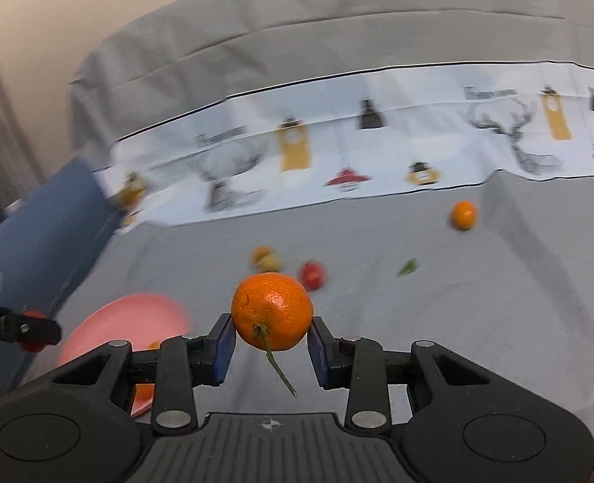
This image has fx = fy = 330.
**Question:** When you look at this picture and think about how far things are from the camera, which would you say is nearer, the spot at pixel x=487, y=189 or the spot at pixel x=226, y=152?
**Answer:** spot at pixel x=487, y=189

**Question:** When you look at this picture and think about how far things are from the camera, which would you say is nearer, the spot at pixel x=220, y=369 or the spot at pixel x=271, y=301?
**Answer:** spot at pixel x=220, y=369

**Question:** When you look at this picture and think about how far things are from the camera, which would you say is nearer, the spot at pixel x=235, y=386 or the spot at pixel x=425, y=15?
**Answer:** spot at pixel x=235, y=386

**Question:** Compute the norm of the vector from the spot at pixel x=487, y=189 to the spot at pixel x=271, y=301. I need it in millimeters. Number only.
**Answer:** 488

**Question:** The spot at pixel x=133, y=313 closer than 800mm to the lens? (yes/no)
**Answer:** yes

